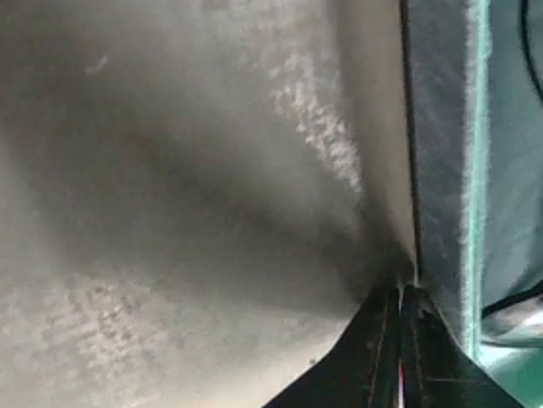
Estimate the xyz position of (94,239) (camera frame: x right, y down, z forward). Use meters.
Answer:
(-0.023, 0.005, 0.105)

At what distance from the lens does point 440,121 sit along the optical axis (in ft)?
0.342

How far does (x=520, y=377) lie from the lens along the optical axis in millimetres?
182

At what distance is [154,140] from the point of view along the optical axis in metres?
0.098

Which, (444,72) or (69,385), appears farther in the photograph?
(69,385)

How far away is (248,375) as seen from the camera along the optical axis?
0.476 feet

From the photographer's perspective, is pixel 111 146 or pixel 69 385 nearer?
pixel 111 146

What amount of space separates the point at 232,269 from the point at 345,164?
2.4cm

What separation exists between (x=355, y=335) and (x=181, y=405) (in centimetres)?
4.2

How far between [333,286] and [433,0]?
63 mm

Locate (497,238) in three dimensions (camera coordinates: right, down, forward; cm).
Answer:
(4.3, 0.7, 14.1)

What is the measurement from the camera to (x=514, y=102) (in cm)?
11.8

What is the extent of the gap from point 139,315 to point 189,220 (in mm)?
19

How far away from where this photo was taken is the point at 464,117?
9.7 centimetres

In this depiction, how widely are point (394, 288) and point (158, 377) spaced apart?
1.81 inches

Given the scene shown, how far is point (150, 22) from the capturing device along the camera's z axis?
0.285 ft

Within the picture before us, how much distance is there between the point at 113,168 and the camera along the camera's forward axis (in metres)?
0.099

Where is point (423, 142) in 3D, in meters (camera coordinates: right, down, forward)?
(0.023, -0.009, 0.114)

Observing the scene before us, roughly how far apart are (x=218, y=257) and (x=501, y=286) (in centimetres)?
6.8

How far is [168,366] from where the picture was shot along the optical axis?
0.432ft
